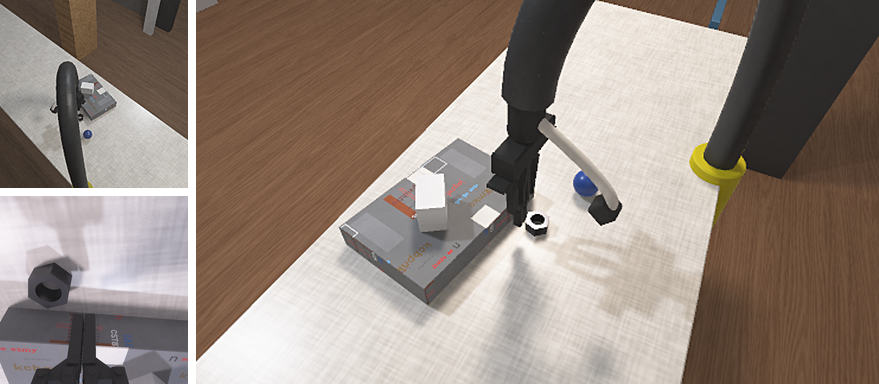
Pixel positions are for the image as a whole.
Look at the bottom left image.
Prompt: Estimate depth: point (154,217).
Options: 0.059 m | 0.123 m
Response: 0.123 m

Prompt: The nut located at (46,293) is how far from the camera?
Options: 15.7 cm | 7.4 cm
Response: 15.7 cm

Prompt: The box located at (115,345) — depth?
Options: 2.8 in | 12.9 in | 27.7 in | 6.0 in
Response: 6.0 in

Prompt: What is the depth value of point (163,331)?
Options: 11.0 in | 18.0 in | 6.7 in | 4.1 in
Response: 6.7 in

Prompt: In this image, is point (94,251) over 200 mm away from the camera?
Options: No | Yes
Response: No

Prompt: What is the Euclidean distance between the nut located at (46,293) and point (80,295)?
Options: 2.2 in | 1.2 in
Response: 1.2 in

